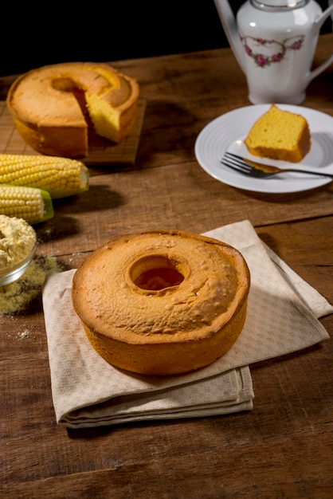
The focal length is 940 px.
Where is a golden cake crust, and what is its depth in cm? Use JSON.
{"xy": [162, 300], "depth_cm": 114.7}
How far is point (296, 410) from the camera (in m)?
1.127
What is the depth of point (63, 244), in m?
1.373
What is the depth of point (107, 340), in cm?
113.9
